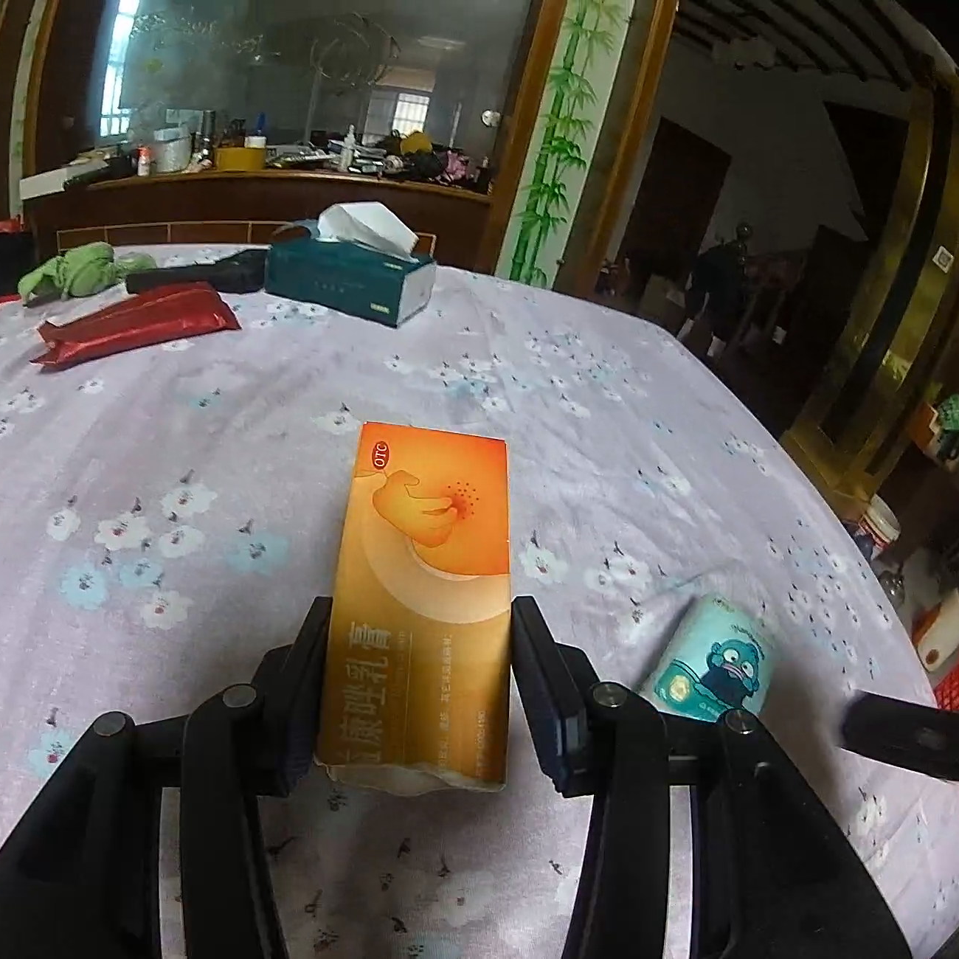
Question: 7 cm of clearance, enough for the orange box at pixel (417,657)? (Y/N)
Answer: Y

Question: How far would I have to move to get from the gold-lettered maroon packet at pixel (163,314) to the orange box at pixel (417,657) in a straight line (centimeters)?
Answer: approx. 34.2 cm

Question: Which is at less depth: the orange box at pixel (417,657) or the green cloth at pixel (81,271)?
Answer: the orange box

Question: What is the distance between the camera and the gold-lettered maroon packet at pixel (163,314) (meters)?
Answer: approx. 0.302 m

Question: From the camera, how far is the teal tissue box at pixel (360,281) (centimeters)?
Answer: approx. 36.3 cm

